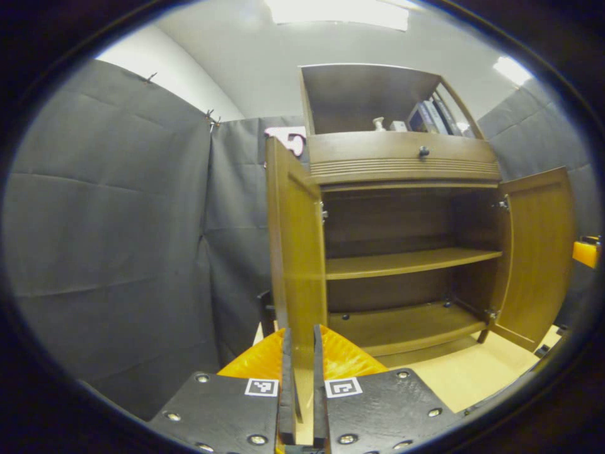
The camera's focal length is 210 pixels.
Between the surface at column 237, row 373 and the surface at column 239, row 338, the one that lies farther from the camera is the surface at column 239, row 338.
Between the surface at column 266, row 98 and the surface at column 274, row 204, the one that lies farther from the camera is the surface at column 266, row 98.
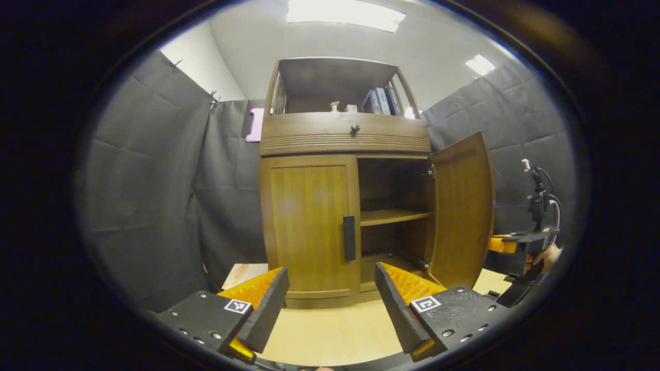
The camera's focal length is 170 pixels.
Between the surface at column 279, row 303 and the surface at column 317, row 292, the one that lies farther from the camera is the surface at column 317, row 292.
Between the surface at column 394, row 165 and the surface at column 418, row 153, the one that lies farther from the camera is the surface at column 394, row 165.
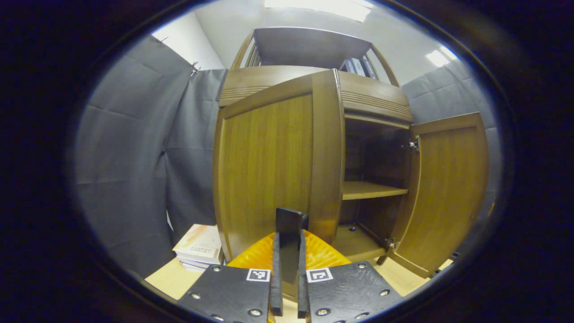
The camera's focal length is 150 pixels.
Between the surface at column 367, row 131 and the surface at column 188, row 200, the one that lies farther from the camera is the surface at column 188, row 200.
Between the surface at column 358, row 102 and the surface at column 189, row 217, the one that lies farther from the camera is the surface at column 189, row 217.
